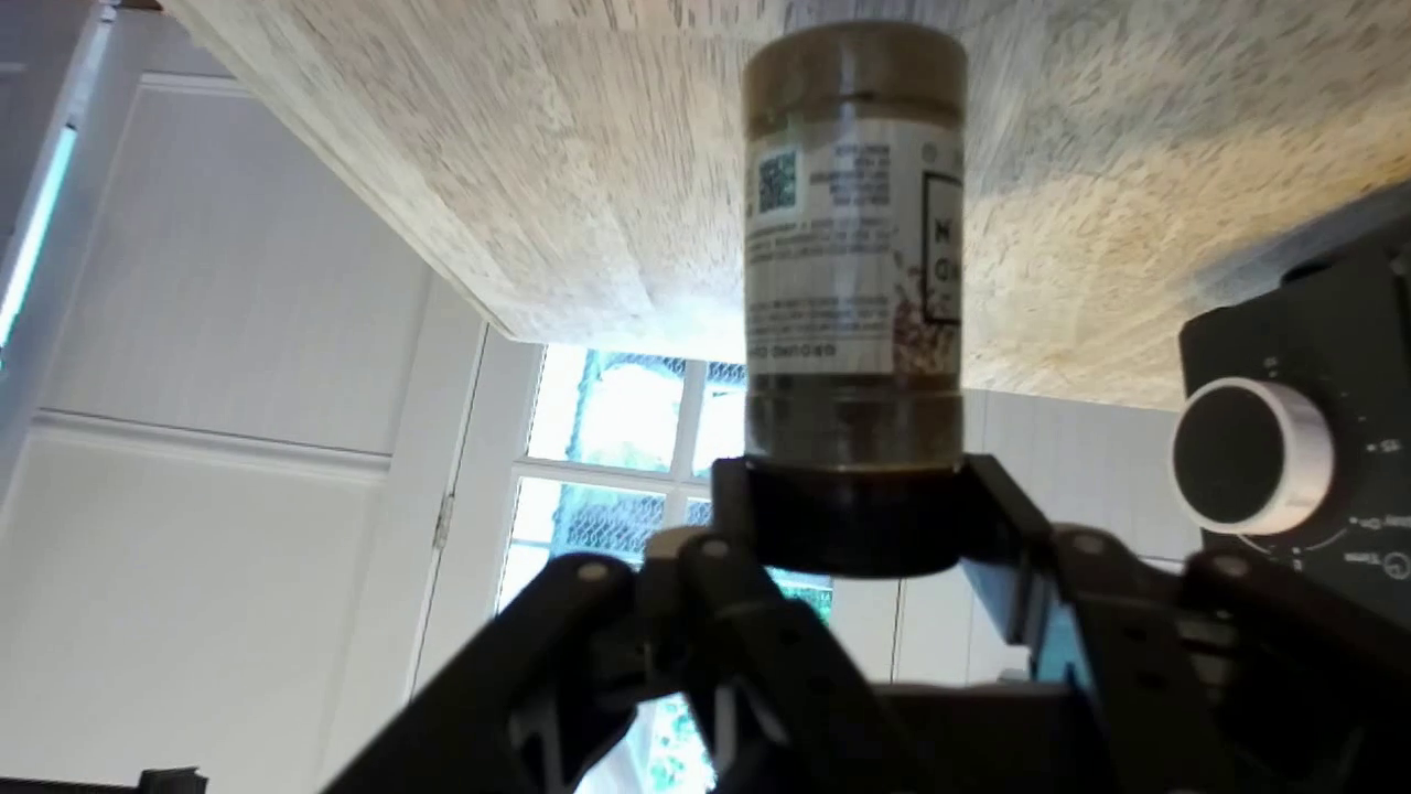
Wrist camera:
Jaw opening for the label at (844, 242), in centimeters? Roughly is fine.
Approximately 4 cm

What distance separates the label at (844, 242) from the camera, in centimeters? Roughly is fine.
Approximately 15 cm

